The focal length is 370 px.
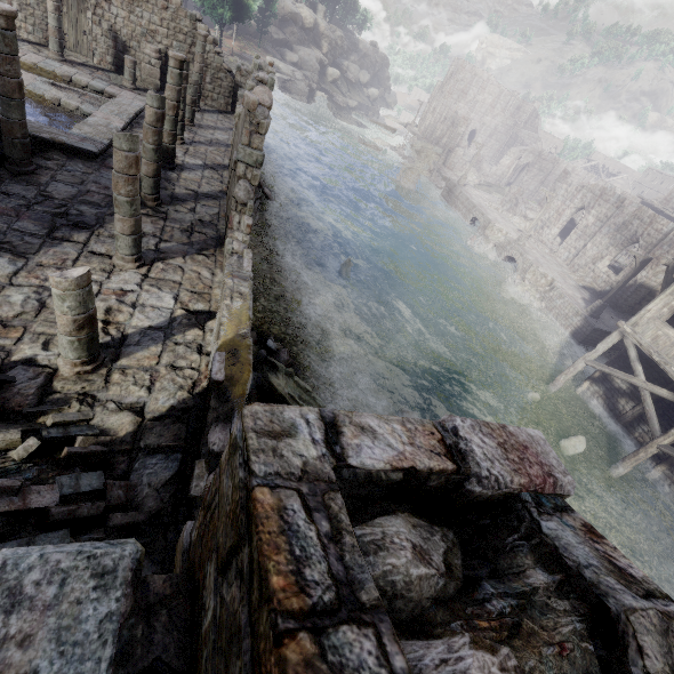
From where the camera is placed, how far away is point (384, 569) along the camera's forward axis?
3.26 ft

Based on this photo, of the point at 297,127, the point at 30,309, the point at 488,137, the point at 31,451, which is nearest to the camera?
the point at 31,451

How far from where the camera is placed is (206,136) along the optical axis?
19328 millimetres

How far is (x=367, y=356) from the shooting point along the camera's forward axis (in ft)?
52.0

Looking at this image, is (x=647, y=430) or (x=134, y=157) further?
(x=647, y=430)

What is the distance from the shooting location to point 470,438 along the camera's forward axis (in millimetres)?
1453

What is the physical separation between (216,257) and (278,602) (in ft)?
38.2

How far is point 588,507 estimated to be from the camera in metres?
14.1

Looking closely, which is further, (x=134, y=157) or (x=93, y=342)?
(x=134, y=157)

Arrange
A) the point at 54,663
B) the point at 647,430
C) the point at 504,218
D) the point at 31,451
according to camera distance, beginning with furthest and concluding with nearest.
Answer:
the point at 504,218 > the point at 647,430 > the point at 31,451 > the point at 54,663

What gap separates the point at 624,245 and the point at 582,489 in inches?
920

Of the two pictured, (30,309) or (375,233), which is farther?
(375,233)

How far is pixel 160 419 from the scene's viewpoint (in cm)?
693

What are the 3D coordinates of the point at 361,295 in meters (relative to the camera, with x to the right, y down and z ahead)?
(1.34, -2.30, 19.93)

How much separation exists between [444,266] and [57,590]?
28693mm

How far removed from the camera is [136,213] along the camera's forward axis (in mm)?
8777

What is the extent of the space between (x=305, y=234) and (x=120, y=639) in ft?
72.9

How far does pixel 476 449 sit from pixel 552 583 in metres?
0.45

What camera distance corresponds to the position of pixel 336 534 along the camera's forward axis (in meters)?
0.97

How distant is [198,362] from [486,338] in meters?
17.8

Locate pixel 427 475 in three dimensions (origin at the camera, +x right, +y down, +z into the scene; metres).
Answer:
(0.32, 0.49, 1.32)

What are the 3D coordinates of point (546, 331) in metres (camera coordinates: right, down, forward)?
(14.17, -0.38, 24.76)

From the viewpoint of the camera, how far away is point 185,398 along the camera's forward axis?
293 inches
